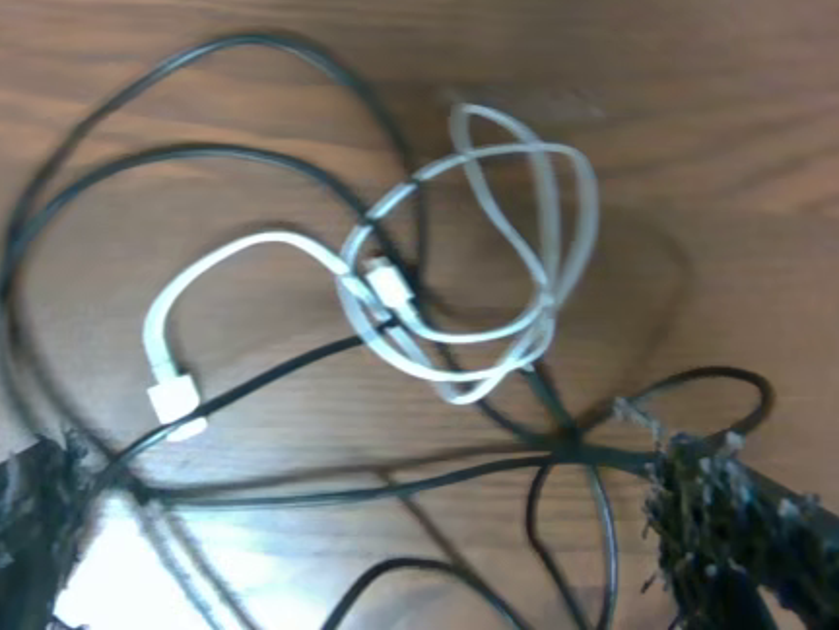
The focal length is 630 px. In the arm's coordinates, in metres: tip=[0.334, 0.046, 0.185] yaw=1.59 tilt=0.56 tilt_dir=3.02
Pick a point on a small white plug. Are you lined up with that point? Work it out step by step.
Small white plug: pixel (173, 395)
Spot straight below the gripper: (315, 408)
Error right in the image ~ -0.064 m
Error up in the image ~ 0.005 m
Image right, in the arm's axes = (cos(yaw), sin(yaw)) = (cos(1.59), sin(1.59)) = (-0.019, 1.000)
Image up, in the arm's axes = (-sin(yaw), cos(yaw)) = (-1.000, -0.019)
Move = error right * image right + error up * image up = -0.064 * (-0.019, 1.000) + 0.005 * (-1.000, -0.019) = (-0.004, -0.064) m
Goal = tip + move = (0.334, 0.046) + (-0.004, -0.064) = (0.330, -0.018) m
Distance to move = sqrt((-0.004)**2 + (-0.064)**2) = 0.064 m
Lined up (within 0.02 m)? 0.064 >= 0.02, so no
